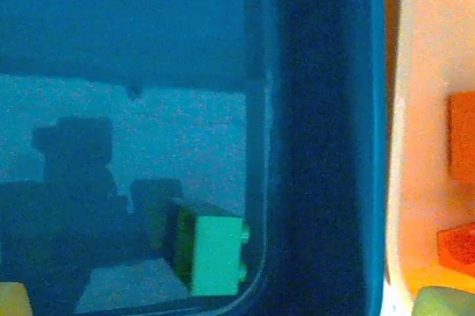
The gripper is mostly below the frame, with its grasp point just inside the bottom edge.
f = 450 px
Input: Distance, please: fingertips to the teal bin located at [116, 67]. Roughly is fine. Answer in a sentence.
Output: From the fingertips, the distance to the teal bin located at [116, 67] comes to 0.13 meters.
